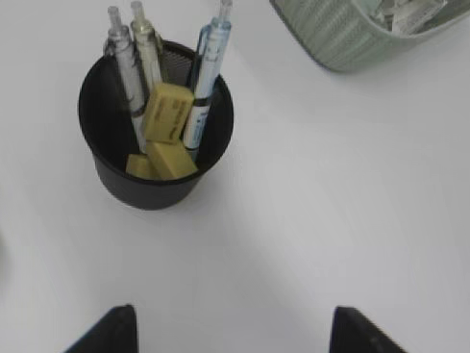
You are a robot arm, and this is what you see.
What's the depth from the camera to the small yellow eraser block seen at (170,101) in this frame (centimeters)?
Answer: 26
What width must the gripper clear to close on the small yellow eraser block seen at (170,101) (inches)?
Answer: 1
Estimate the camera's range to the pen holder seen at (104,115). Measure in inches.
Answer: 11
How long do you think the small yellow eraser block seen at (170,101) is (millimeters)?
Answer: 33
